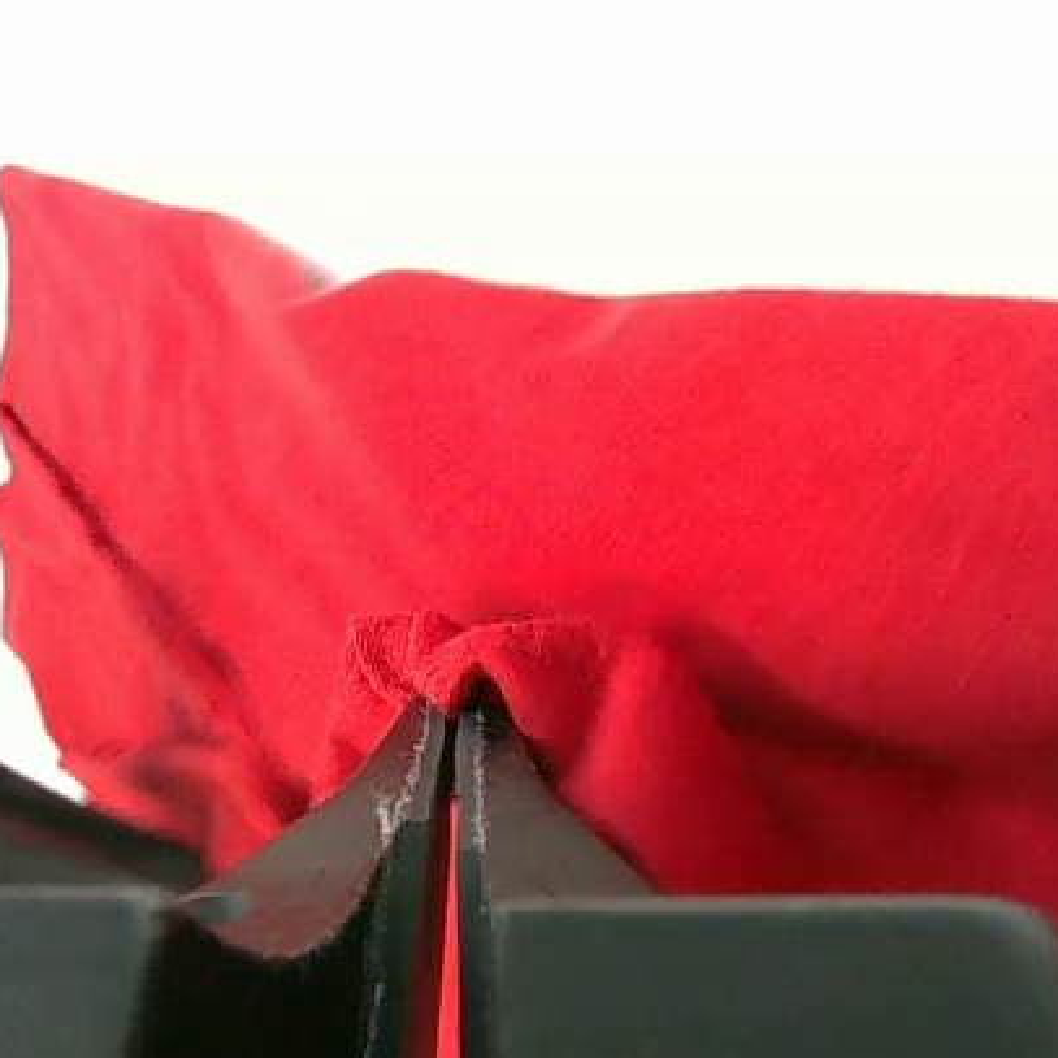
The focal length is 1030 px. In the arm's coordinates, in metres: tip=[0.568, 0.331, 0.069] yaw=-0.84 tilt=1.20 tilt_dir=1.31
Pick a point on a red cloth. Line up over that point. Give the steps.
Red cloth: pixel (531, 658)
Going straight down, the gripper lands at: (556, 701)
Gap right in the image ≈ 0.019 m (measured in the arm's xy plane; from this camera angle, the point appears left of the landing spot)
Gap up in the image ≈ 0.008 m
Image right, in the arm's axes = (cos(yaw), sin(yaw)) = (cos(-0.84), sin(-0.84)) = (0.667, -0.745)
Image up, in the arm's axes = (-sin(yaw), cos(yaw)) = (0.745, 0.667)
Move = gap right * image right + gap up * image up = 0.019 * (0.667, -0.745) + 0.008 * (0.745, 0.667) = (0.019, -0.009) m
Goal = tip + move = (0.568, 0.331) + (0.019, -0.009) = (0.587, 0.322) m
Length of the move = sqrt(0.019^2 + (-0.009)^2) = 0.021 m
Lined up to begin with (within 0.02 m)? 0.021 >= 0.02, so no
